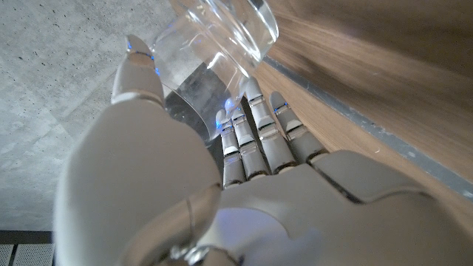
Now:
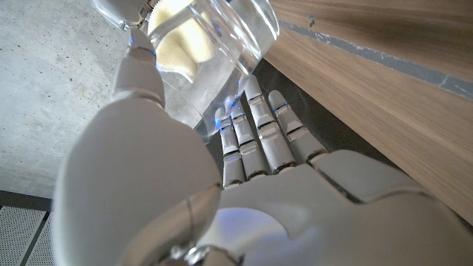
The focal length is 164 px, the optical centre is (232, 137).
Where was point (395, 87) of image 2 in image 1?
[288, 90]
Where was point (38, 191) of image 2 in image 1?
out of view
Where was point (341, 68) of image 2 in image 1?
[258, 72]
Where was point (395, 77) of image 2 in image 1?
[286, 82]
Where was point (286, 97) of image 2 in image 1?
hidden
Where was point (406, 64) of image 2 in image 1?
[289, 72]
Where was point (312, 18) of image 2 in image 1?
hidden
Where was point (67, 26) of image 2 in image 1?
out of view
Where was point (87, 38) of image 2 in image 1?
out of view
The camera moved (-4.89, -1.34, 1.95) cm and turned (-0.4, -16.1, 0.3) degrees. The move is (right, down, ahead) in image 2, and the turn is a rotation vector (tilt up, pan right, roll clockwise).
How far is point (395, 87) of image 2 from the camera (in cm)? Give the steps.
Match in image 1: (288, 90)
Lens distortion: small
Corrected for the turn = (288, 90) rotated by (0.4, 16.1, -0.3) degrees = (347, 81)
Parallax in x = 347 - 395 = -48 px
Pixels from centre = 347 - 232 = 115 px
Depth = (focal length × move right - pixels from centre × move ahead) / parallax = (164 × (-4.89) - 115 × 1.95) / (-48) = (-801.96 - 224.25) / (-48) = -1026.21 / (-48) = 21.4 cm
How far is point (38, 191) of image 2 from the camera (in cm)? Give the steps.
Match in image 1: out of view, so can't triangulate
Depth by eye ≈ 104.4 cm
